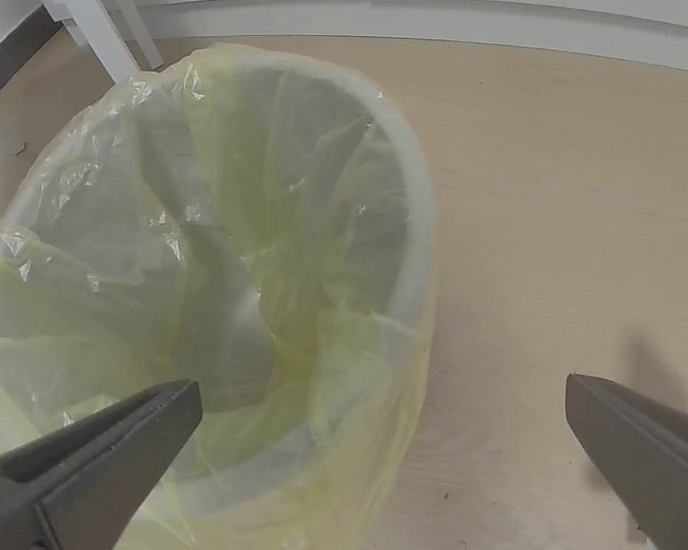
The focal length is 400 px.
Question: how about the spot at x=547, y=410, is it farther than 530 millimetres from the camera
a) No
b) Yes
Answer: a)

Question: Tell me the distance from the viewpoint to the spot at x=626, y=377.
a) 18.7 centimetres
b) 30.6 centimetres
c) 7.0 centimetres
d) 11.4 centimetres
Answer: b)

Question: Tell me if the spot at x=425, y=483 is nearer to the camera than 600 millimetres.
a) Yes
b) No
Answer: a)

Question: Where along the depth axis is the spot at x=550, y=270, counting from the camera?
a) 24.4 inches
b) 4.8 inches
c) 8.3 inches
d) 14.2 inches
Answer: d)

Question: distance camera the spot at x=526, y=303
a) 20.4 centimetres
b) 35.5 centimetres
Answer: b)

